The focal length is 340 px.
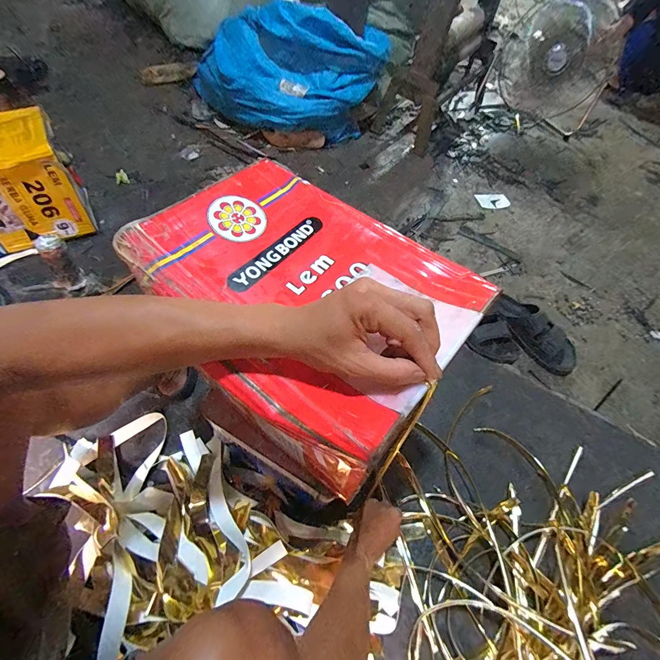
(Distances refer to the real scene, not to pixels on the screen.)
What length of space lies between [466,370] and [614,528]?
15.21 inches

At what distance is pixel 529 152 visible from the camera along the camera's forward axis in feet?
4.613

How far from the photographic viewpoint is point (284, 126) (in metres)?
1.188

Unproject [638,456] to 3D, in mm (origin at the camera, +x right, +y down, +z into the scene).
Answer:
(658, 270, 714)

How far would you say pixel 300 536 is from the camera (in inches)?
23.48

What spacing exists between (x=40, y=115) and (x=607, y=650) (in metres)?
1.481

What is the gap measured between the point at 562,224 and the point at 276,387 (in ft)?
4.251

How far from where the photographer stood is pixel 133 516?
575 mm

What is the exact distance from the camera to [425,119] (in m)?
1.379

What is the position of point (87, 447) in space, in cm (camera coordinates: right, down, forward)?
(-46.5, 22.6, 64.2)

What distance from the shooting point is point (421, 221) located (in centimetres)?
114.8

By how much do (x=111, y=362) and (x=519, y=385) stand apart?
33.19 inches

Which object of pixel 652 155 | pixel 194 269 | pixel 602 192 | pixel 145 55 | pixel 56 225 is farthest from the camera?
pixel 145 55

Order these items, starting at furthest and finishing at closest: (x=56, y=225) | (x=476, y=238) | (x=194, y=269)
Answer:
(x=476, y=238)
(x=56, y=225)
(x=194, y=269)

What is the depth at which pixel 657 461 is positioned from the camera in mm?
707

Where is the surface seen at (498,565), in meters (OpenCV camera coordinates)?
(0.290, 0.408, 0.579)

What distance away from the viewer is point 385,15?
1.300 m

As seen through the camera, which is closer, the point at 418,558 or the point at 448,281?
the point at 448,281

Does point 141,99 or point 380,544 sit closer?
point 380,544

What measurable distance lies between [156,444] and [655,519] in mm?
975

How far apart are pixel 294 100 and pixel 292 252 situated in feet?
3.256

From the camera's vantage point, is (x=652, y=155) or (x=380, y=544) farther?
(x=652, y=155)

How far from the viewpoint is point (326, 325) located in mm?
257
